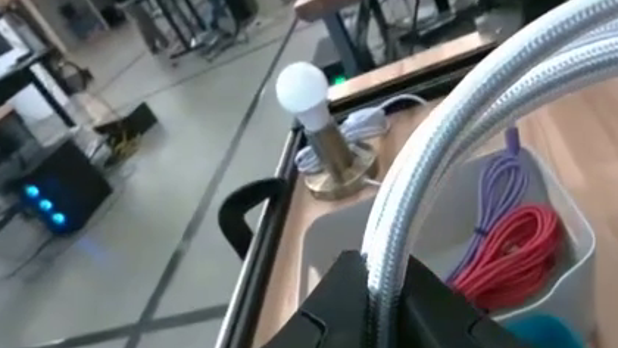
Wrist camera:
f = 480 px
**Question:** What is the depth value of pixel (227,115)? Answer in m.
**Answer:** 3.88 meters

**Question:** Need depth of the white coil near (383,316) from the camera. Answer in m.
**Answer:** 0.09 meters

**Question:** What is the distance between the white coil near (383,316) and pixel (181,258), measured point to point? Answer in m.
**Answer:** 2.48 meters

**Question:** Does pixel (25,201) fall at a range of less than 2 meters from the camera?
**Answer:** no

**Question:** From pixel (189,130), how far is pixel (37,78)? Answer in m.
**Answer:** 1.21 meters

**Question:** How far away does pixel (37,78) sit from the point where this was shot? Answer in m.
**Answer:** 3.88 meters

